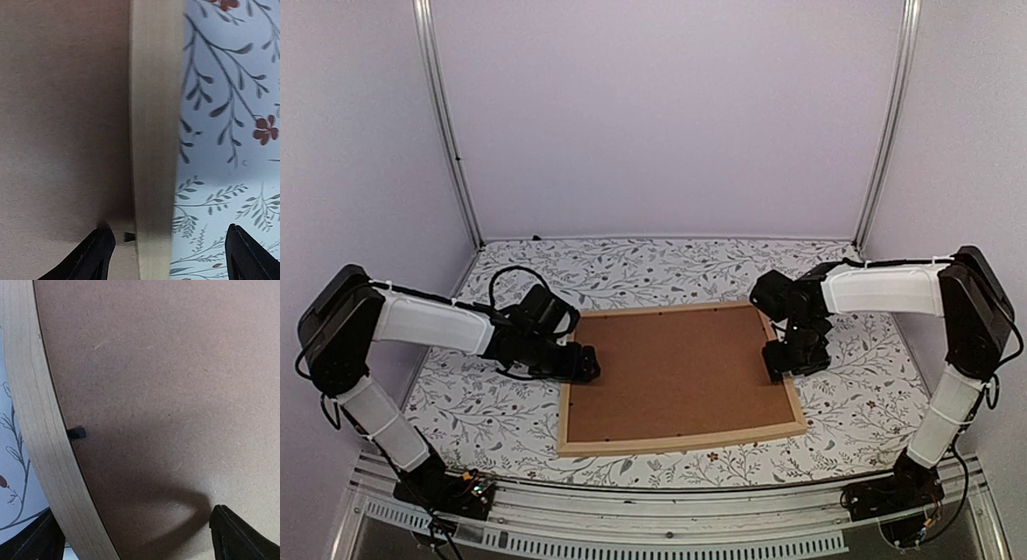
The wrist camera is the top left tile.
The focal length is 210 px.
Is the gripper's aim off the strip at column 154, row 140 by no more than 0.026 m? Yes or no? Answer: No
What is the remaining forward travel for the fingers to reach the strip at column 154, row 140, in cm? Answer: 1.1 cm
